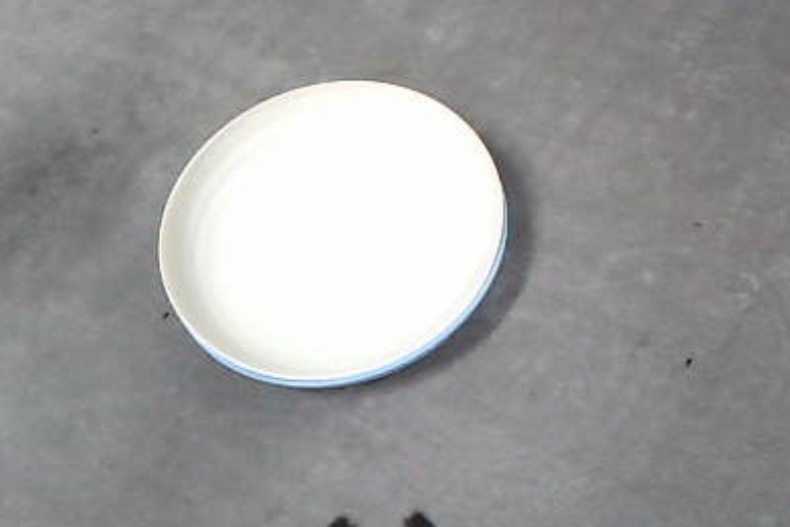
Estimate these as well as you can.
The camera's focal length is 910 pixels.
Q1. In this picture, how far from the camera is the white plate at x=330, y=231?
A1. 54.6cm

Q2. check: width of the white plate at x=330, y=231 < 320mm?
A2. yes

